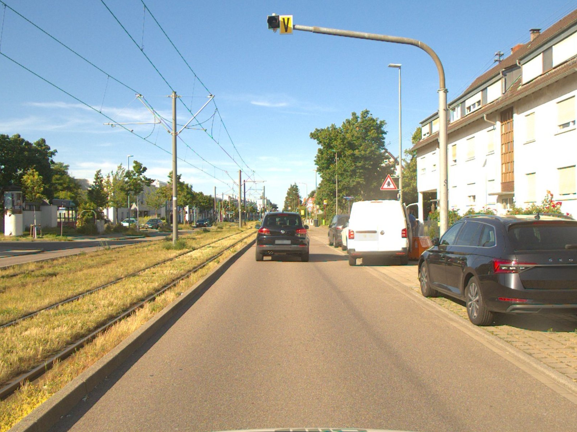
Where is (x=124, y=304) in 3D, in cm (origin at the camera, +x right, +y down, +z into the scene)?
(-288, 149, 1024)

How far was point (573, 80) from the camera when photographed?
23989 mm

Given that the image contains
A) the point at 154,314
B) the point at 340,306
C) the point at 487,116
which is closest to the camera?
the point at 154,314

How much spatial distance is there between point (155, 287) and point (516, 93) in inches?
902

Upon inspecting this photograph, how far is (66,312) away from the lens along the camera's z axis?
914cm

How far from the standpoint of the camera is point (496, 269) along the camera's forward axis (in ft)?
25.2

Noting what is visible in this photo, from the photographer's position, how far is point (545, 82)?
25203mm

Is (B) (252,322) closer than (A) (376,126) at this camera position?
Yes

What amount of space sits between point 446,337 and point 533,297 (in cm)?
114

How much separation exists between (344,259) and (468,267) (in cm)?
1236

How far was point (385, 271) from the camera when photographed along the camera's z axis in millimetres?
15523

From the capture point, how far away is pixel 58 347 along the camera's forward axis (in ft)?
23.0

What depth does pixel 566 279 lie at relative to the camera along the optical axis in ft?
23.4

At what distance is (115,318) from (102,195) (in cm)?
5406

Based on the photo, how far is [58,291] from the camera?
39.6 feet

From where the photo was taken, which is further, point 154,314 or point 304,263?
point 304,263

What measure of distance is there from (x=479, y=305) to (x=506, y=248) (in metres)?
1.03

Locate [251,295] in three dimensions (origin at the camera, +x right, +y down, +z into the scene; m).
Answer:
(-0.70, 1.45, 11.16)

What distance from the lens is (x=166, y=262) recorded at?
64.4 ft

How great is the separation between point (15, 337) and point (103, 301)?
3.09 metres

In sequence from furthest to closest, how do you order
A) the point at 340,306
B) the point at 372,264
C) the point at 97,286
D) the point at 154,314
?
the point at 372,264
the point at 97,286
the point at 340,306
the point at 154,314

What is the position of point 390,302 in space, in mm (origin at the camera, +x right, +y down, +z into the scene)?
(1798, 1455, 10300)

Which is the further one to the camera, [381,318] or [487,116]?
[487,116]
